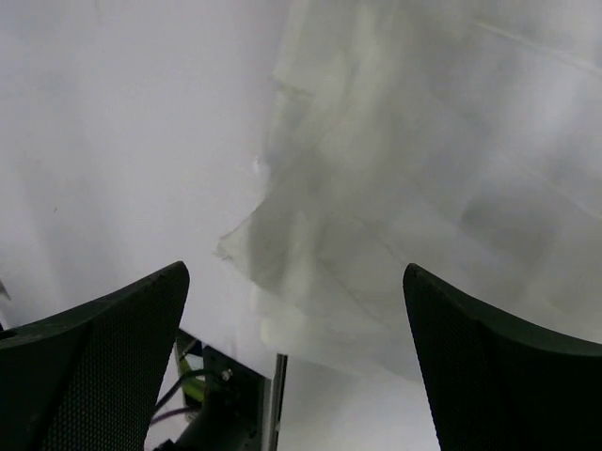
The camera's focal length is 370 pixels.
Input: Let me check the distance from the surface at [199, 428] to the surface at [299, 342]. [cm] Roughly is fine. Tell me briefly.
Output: The 3D distance between the surface at [199, 428] and the surface at [299, 342] comes to 16 centimetres.
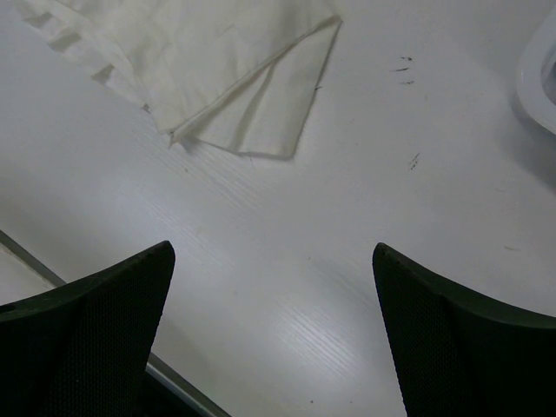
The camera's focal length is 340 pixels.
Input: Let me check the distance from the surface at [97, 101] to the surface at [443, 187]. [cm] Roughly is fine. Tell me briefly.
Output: The 3D distance between the surface at [97, 101] and the surface at [443, 187] comes to 38 centimetres.
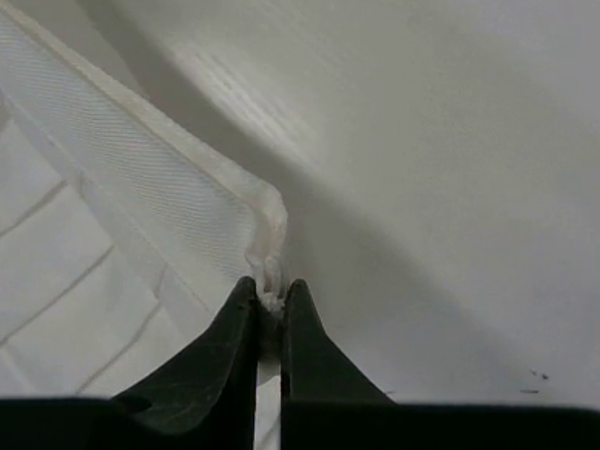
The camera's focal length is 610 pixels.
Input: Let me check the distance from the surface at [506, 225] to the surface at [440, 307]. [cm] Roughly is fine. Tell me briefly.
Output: The 3D distance between the surface at [506, 225] and the surface at [440, 307] comes to 6 centimetres.
